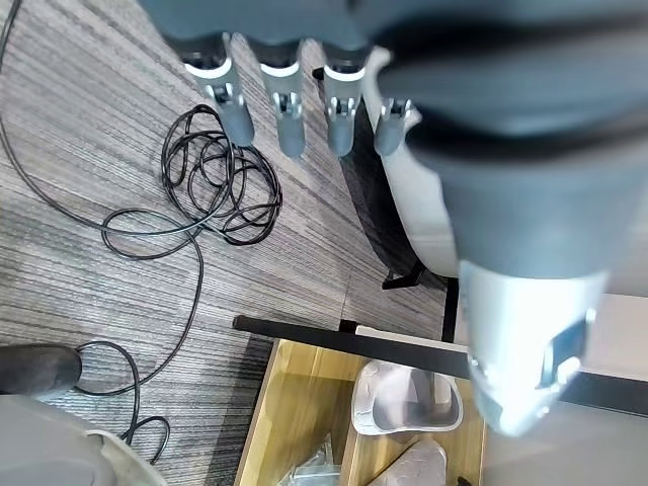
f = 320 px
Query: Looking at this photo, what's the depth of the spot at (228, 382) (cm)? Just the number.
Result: 52.8
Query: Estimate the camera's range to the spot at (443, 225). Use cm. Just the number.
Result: 66.1
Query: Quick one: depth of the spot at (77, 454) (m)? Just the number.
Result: 0.171
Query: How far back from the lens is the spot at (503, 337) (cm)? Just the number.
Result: 9.4
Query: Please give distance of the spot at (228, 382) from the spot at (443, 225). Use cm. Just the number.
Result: 51.4
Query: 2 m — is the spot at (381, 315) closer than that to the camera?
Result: yes
